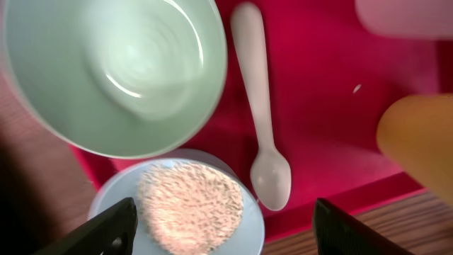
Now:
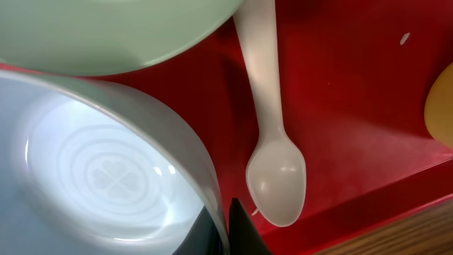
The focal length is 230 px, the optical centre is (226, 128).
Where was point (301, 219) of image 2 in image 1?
[290, 209]
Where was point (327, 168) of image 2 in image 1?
[307, 173]
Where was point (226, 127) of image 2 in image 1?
[237, 142]
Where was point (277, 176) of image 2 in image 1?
[270, 176]
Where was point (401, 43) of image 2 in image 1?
[354, 92]
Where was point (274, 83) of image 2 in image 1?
[266, 117]
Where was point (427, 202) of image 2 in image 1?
[381, 200]
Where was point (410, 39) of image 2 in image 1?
[361, 89]
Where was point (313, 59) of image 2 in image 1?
[294, 101]
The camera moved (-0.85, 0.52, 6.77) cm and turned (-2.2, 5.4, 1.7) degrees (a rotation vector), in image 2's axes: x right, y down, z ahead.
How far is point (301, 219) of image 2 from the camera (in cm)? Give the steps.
Match in image 1: (290, 209)
Lens distortion: small
Corrected for the turn = (290, 209) rotated by (2.2, -5.4, -1.7) degrees = (269, 196)
Parallax in x = 269 - 301 = -32 px
Pixels from centre = 269 - 226 = 43 px
Depth = (focal length * move right - pixels from centre * move ahead) / parallax = (230 * (-0.85) - 43 * 6.77) / (-32) = (-195.5 - 291.11) / (-32) = -486.61 / (-32) = 15.2 cm
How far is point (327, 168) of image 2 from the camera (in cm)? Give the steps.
Match in image 1: (307, 173)
Lens distortion: small
Corrected for the turn = (307, 173) rotated by (2.2, -5.4, -1.7) degrees = (284, 161)
Parallax in x = 284 - 327 = -43 px
Pixels from centre = 284 - 226 = 58 px
Depth = (focal length * move right - pixels from centre * move ahead) / parallax = (230 * (-0.85) - 58 * 6.77) / (-43) = (-195.5 - 392.66) / (-43) = -588.16 / (-43) = 13.7 cm
